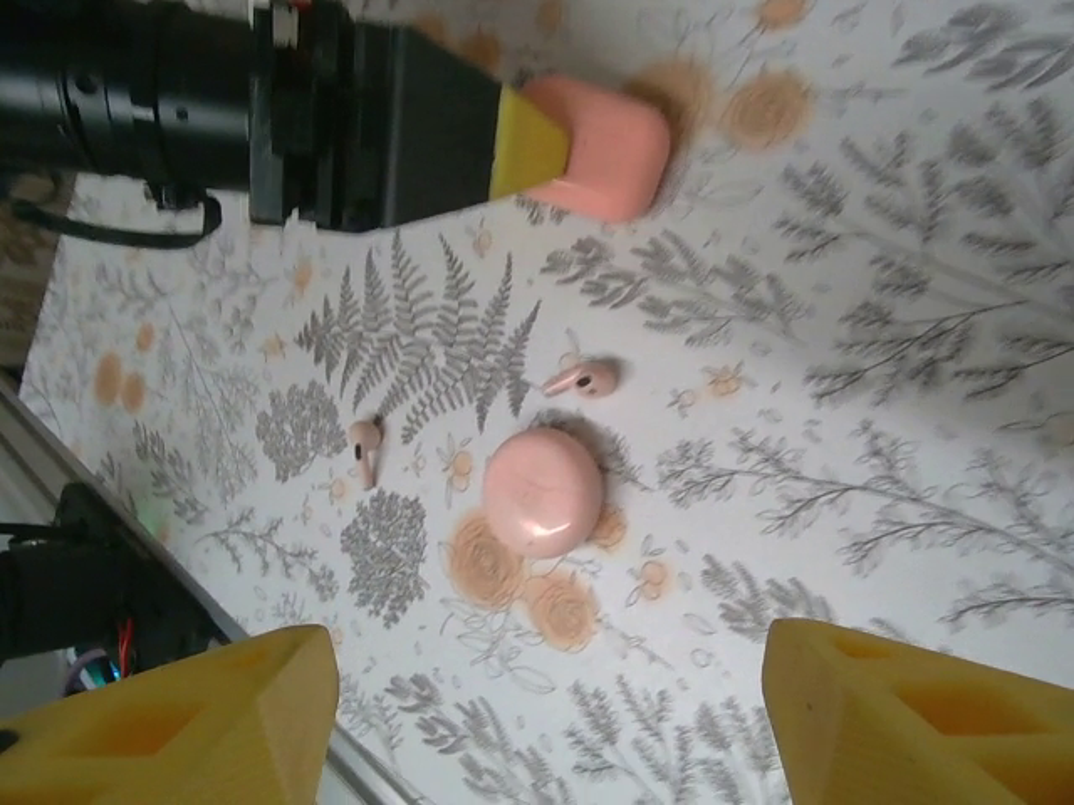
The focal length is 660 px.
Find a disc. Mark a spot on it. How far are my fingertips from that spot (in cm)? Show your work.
Where the fingertips would meet: at (550, 651), depth ≈ 9.3 cm
Disc: at (542, 492), depth ≈ 24.2 cm
Ahead = object depth - fingertip depth = 24.2 - 9.3 = 14.9 cm
Right of the fingertips ≈ -0.1 cm
Down from the fingertips ≈ -0.2 cm
Distance = √(ahead² + right² + down²) = √(14.9² + (-0.1)² + (-0.2)²) = 14.9 cm
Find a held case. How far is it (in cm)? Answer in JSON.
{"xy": [598, 143], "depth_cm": 23.7}
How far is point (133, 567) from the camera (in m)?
0.410
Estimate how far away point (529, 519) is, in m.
0.244
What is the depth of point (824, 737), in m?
0.075
